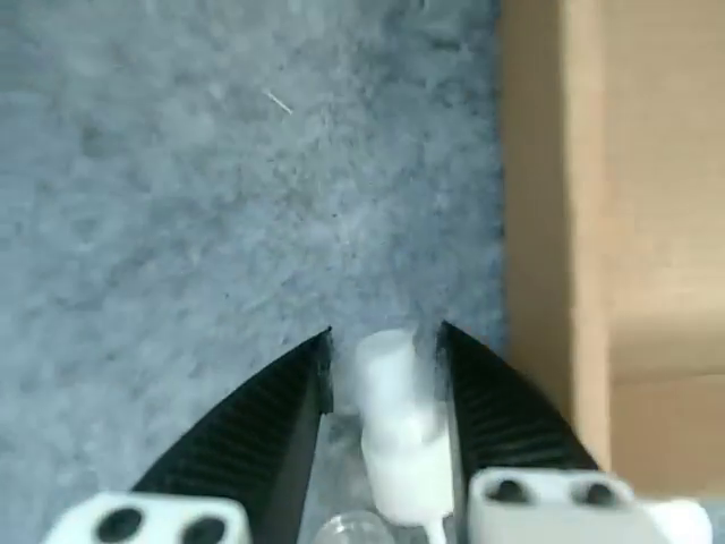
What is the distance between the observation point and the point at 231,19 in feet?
0.34

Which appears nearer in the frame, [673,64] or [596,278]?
[596,278]

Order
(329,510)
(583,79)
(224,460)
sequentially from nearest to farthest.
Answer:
(583,79) → (224,460) → (329,510)

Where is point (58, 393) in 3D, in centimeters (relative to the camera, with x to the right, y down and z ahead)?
(-7.5, 3.0, 12.7)

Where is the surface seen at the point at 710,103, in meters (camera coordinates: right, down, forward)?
(0.070, -0.033, 0.102)

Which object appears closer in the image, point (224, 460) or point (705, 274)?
point (224, 460)

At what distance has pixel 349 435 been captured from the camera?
127 mm

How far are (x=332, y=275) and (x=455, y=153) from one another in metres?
0.04

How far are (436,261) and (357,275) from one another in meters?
0.02

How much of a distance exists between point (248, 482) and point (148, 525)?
0.69 inches

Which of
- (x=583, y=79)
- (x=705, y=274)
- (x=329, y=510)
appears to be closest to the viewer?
(x=583, y=79)

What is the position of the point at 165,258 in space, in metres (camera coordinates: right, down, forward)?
(-0.044, -0.003, 0.116)

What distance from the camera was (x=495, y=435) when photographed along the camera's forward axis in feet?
0.29

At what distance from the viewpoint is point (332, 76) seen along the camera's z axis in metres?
0.10

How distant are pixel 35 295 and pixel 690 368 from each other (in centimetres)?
15.2

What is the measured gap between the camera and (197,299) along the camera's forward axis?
0.389ft

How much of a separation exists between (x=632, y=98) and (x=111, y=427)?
0.14 metres

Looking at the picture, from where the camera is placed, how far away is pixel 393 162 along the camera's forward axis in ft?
0.36

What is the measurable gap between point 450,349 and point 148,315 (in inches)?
2.77

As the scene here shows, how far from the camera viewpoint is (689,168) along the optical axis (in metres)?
0.10

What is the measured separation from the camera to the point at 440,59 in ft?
0.34

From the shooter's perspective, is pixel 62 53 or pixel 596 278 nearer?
pixel 596 278

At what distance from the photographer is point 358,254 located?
0.11 metres
